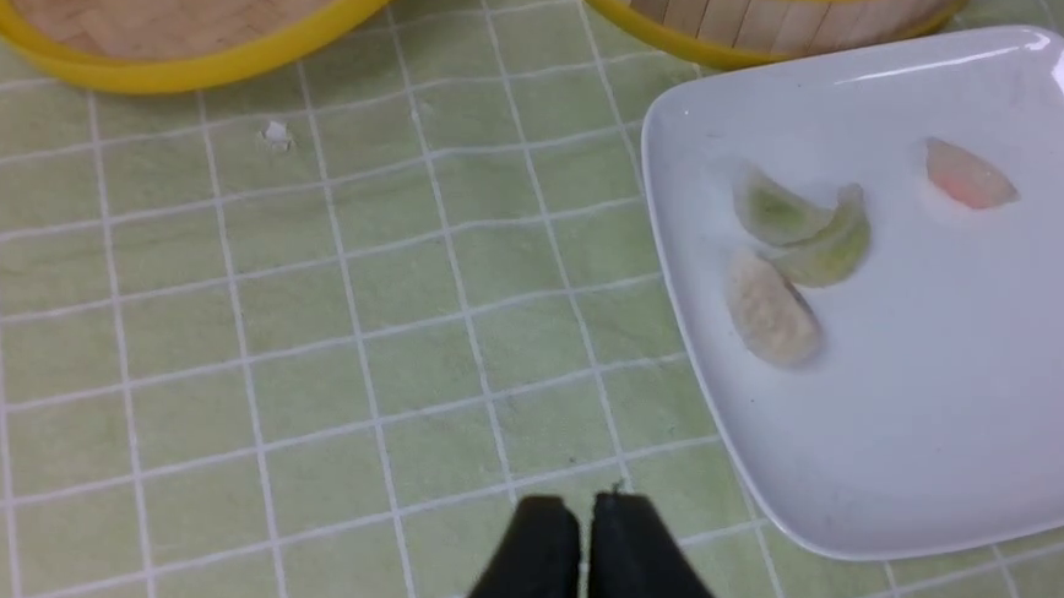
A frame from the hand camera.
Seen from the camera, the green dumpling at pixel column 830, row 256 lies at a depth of 49 centimetres.
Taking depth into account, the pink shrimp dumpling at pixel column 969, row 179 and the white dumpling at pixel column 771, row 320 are 13 centimetres apart.
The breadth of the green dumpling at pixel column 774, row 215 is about 3 centimetres.
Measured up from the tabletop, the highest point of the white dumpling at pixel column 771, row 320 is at 3 centimetres.
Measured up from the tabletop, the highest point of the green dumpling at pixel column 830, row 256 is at 2 centimetres.
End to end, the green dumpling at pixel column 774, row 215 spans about 4 centimetres.
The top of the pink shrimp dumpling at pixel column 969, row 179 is 2 centimetres above the tabletop.
